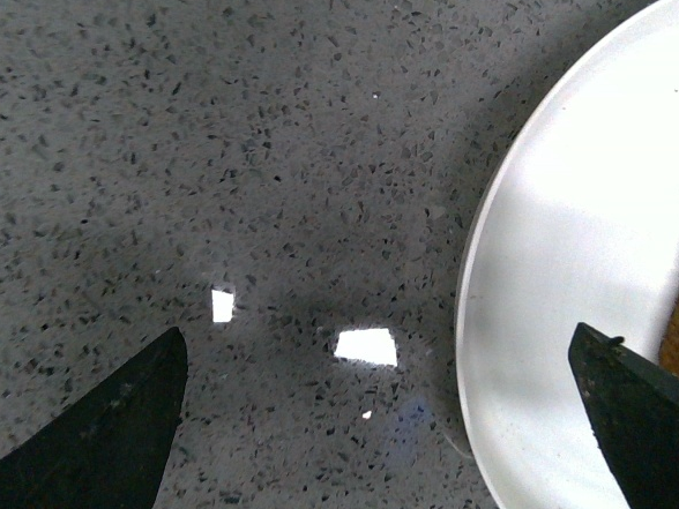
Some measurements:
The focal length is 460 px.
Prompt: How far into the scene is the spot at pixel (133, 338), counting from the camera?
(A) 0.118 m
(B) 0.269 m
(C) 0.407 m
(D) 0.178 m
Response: (A)

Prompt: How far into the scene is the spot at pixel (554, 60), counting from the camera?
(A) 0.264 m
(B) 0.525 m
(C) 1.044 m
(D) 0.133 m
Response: (D)

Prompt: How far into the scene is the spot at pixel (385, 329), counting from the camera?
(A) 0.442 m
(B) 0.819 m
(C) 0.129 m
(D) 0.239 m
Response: (C)

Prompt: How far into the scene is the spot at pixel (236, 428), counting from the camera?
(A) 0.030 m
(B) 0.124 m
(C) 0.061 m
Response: (B)

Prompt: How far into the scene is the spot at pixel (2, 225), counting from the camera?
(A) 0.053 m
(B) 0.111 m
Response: (B)

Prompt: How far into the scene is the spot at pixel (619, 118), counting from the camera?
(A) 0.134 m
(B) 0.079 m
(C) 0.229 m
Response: (A)

